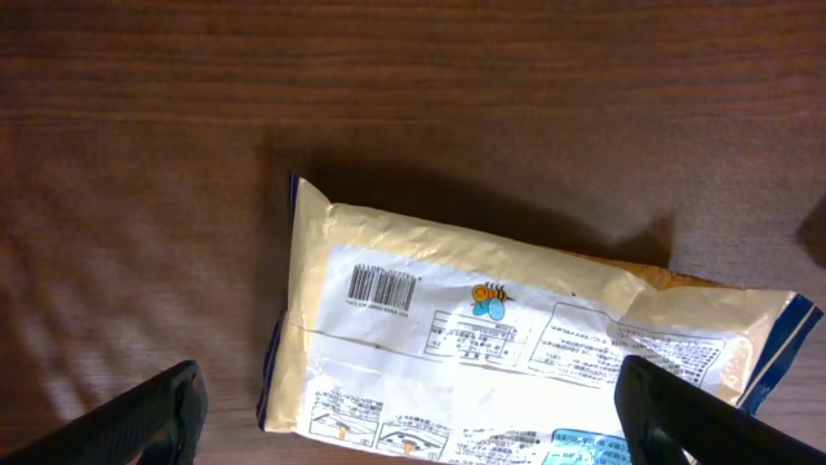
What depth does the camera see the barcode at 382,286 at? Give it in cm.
17

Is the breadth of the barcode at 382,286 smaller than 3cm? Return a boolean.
True

